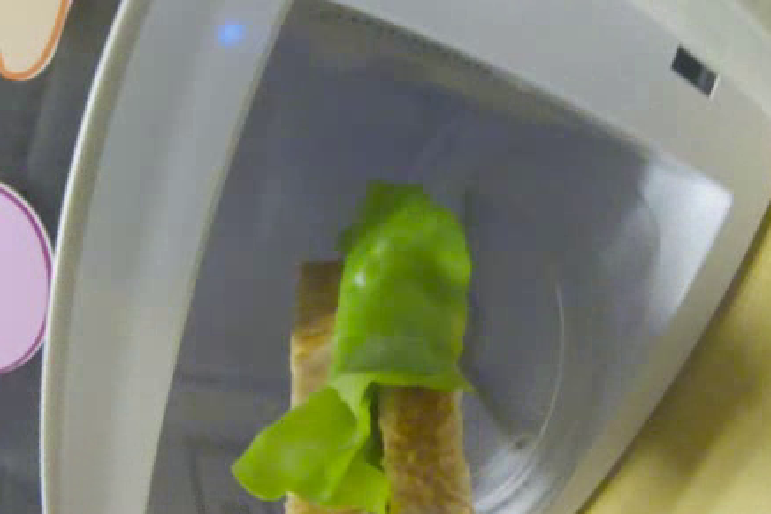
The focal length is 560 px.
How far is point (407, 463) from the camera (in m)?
0.103
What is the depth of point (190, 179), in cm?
10.7
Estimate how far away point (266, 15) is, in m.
0.098
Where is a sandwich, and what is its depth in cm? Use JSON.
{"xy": [354, 458], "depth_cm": 10.3}
